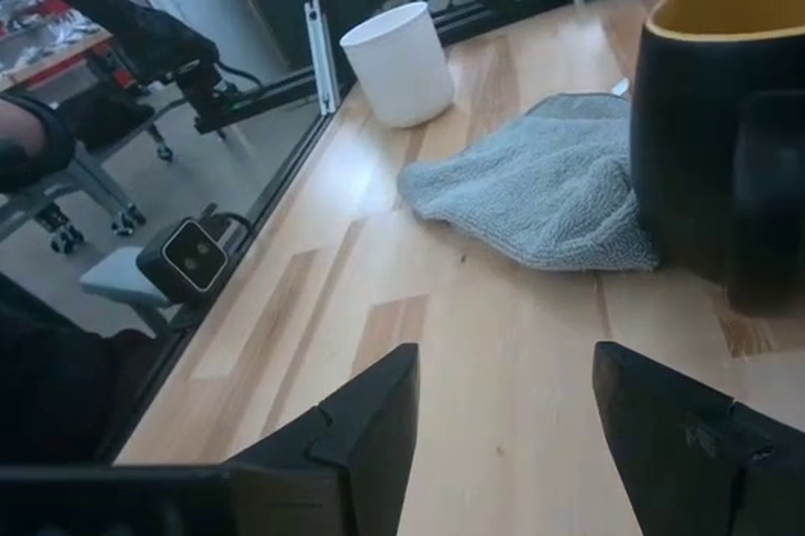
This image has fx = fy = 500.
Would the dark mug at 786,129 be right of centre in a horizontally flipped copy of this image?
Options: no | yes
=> no
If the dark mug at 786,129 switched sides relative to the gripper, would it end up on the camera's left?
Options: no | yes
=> yes
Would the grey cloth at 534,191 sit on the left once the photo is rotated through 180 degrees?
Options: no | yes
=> yes
